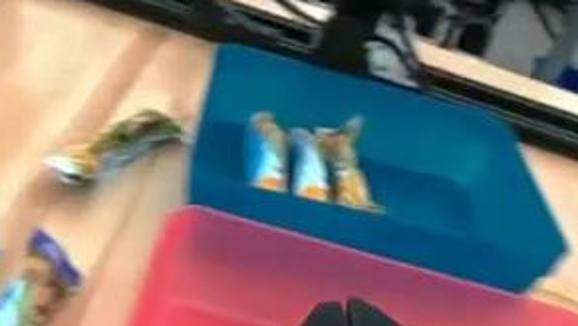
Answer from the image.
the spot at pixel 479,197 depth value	520 millimetres.
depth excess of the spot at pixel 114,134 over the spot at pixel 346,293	75 millimetres.
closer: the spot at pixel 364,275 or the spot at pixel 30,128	The spot at pixel 364,275.
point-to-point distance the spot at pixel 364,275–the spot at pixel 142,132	202 millimetres.
